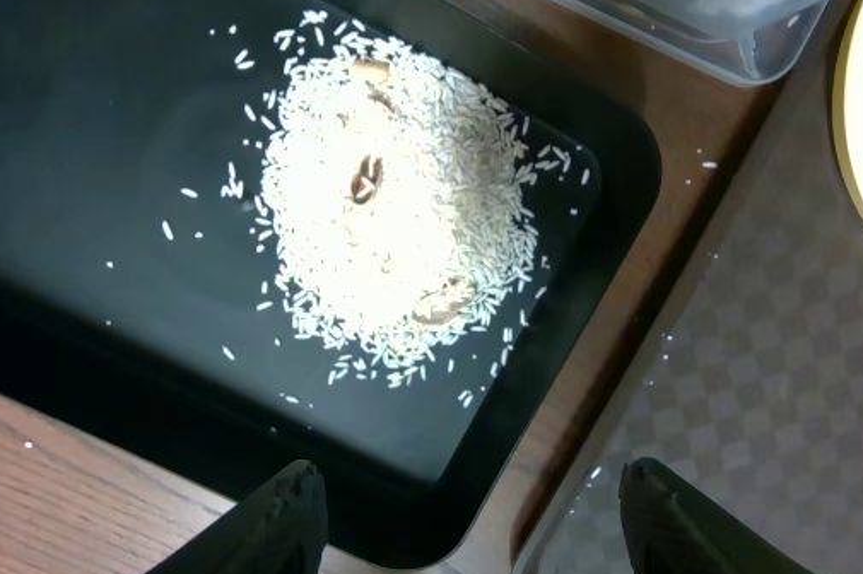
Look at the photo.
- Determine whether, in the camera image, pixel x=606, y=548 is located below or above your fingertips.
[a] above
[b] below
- b
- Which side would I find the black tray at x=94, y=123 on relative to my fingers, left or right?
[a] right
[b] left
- b
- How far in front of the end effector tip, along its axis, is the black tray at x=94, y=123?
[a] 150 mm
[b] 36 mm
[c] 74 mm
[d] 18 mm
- a
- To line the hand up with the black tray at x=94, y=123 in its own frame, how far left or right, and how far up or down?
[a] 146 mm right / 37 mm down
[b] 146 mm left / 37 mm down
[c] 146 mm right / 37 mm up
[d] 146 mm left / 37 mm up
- d
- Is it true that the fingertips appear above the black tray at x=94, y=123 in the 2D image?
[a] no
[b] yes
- a
